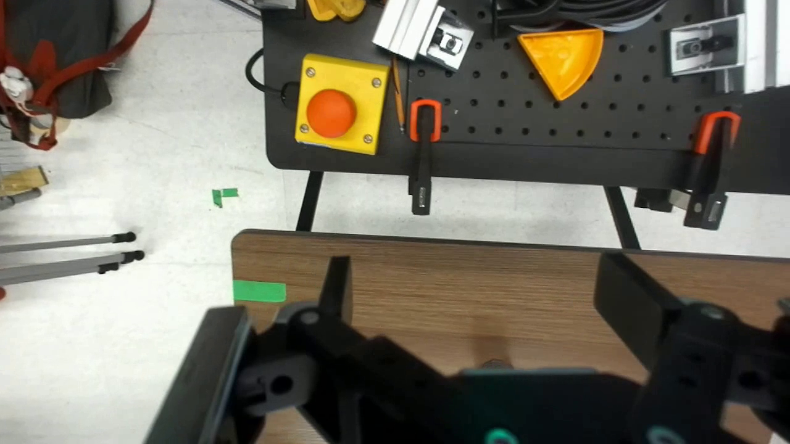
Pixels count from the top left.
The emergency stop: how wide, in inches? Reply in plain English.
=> The emergency stop: about 2.9 inches.
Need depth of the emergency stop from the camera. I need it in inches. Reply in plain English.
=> 13.9 inches or so.
